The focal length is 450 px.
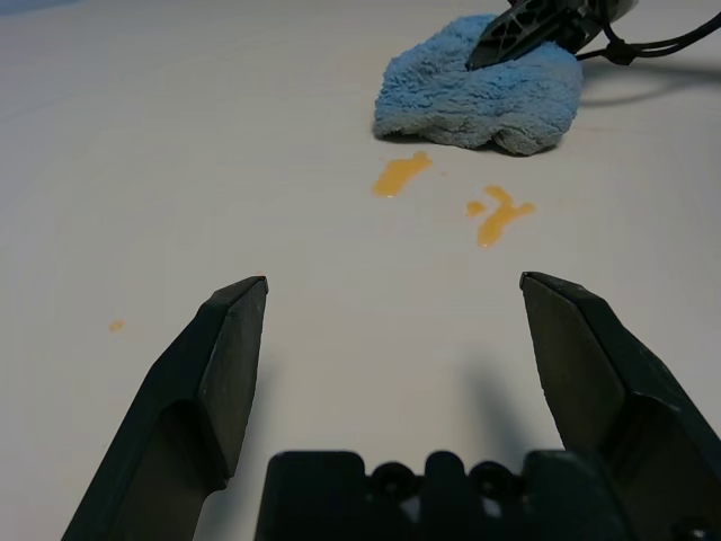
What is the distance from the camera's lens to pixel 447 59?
0.290m

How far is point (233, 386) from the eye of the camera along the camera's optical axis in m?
0.091

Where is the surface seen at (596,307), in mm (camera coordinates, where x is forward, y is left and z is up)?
(96, -51, -7)

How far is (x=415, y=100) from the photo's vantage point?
0.292 metres

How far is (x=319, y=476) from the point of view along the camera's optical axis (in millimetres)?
64

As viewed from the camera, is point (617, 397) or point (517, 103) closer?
point (617, 397)

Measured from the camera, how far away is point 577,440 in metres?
0.091

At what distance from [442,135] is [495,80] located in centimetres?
4.6

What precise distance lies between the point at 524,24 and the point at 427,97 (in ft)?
0.249

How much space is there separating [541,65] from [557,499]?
28.3 cm

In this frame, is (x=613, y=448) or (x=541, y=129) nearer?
(x=613, y=448)

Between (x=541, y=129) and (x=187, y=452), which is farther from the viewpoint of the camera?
(x=541, y=129)

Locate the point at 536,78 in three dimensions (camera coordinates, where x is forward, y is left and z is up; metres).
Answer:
(0.273, -0.109, 0.120)

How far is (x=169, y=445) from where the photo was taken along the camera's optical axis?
0.072m

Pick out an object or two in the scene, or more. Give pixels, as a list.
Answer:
- tiny droplet (116, 326)

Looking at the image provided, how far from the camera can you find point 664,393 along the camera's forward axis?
0.246ft

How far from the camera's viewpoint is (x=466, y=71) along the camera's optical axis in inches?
11.30

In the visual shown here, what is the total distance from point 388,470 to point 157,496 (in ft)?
0.116
